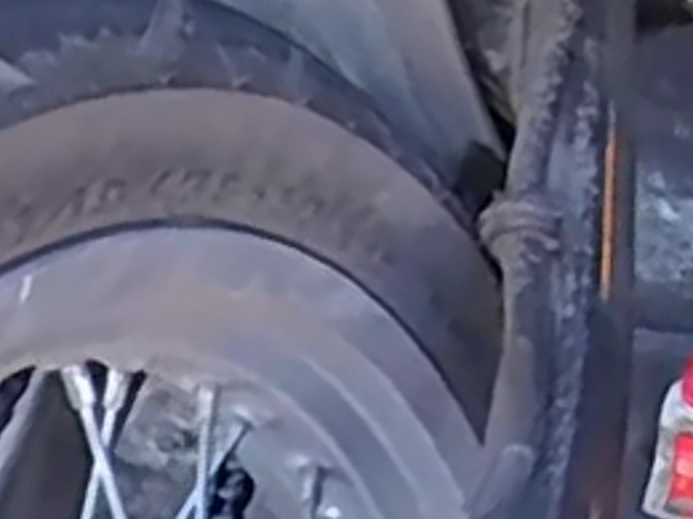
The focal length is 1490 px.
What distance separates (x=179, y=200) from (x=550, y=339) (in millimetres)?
133

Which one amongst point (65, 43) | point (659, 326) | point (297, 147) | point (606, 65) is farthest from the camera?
point (659, 326)

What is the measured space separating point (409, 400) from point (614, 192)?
0.101 metres

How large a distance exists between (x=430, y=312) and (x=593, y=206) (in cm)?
6.7

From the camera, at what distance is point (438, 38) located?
55.7 centimetres

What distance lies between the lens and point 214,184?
0.408 m

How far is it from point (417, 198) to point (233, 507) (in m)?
0.201

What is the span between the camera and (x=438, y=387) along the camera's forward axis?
0.527m

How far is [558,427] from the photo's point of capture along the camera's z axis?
0.451m

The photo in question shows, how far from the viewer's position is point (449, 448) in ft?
1.759

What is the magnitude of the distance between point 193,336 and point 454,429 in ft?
0.409

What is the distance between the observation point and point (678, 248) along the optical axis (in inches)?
40.41

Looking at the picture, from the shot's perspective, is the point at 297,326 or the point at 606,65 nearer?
the point at 297,326

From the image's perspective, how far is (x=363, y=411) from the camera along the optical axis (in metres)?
0.519

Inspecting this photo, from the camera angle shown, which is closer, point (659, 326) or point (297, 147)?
point (297, 147)

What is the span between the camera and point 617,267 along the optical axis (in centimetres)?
50.4

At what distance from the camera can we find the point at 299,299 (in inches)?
18.03

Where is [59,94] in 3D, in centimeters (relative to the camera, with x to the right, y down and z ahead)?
(-6.2, -3.7, 33.7)

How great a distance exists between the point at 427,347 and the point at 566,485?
91 millimetres

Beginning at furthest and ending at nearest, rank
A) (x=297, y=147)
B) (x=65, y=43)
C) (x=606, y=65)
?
(x=606, y=65), (x=297, y=147), (x=65, y=43)

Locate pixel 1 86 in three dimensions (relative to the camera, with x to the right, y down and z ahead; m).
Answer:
(-0.072, -0.037, 0.325)

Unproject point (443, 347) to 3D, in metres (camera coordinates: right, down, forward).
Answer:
(0.034, 0.031, 0.523)
